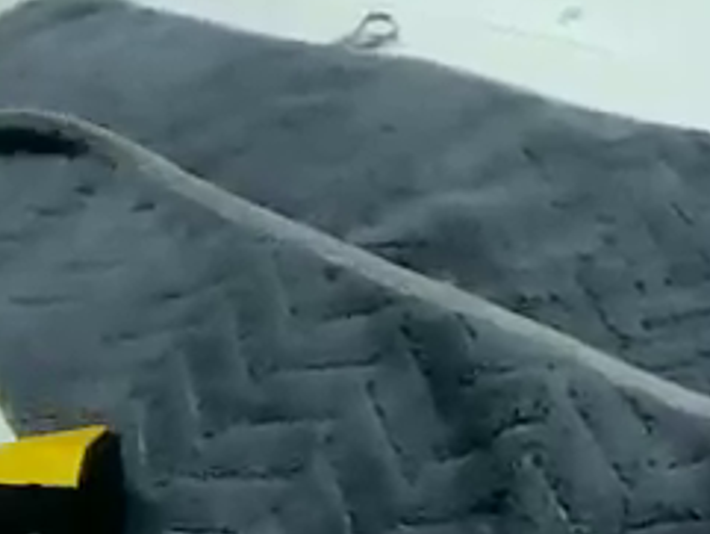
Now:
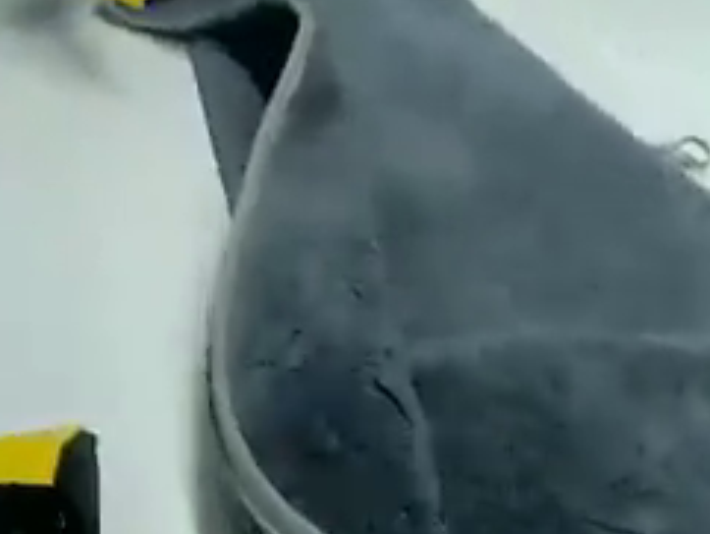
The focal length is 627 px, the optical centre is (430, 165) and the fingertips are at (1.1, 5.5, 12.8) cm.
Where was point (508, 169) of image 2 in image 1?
[195, 140]
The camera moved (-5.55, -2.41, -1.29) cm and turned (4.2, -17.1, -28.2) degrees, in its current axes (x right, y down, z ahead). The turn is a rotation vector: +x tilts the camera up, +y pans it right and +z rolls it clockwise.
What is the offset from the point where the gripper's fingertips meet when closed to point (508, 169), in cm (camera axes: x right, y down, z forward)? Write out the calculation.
In image 1: (195, 140)
Lens distortion: too large to triangulate
Depth ≈ 29.5 cm
Right of the camera = (x − centre x) × depth / focal length = (508 − 430) × 29.5 / 627 = 3.7 cm
Down from the camera = (y − centre y) × depth / focal length = (169 − 165) × 29.5 / 627 = 0.2 cm
From the fingertips = (right, down, depth) − fingertips = (3.7, 0.2, 29.5) − (1.1, 5.5, 12.8) = (2.6, -5.3, 16.7) cm
Between the fingers? no
